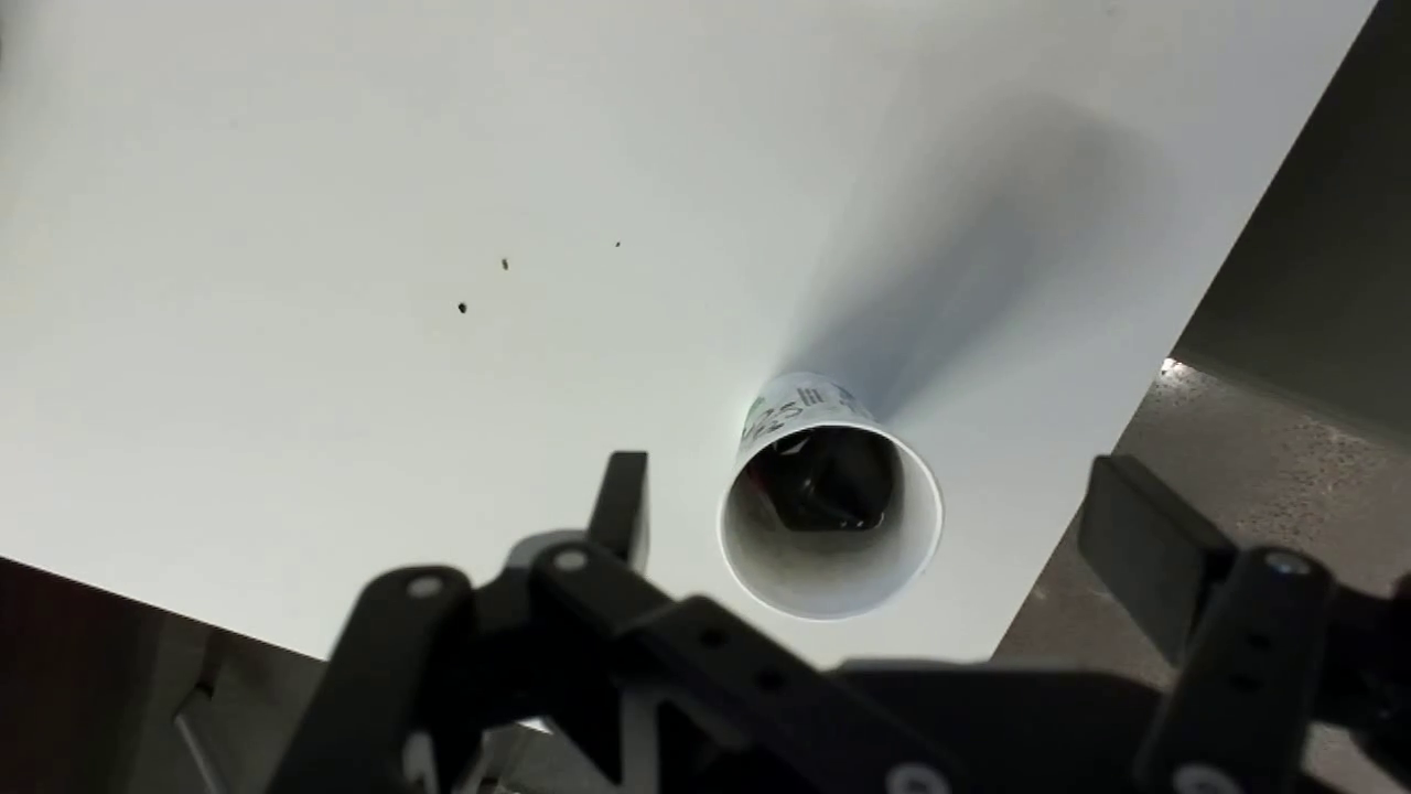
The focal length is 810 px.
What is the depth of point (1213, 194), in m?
0.39
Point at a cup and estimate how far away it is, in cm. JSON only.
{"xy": [820, 575], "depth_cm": 35.2}
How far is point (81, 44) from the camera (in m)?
0.37
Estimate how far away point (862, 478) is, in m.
0.34
